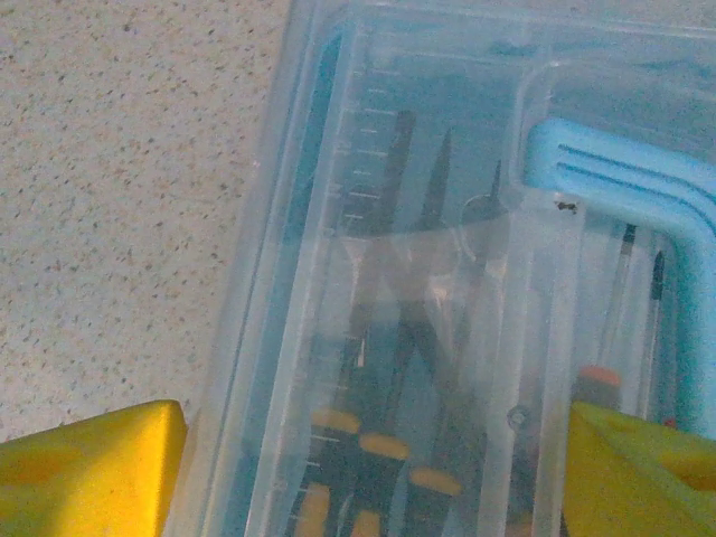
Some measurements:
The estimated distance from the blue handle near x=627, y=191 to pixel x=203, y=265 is 0.193 m.
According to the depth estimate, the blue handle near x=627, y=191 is 0.085 m from the camera.
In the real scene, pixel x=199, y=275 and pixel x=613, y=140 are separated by 0.193 m, point to point.
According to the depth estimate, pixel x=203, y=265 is 0.224 m from the camera.
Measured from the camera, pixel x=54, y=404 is 0.215 m away.
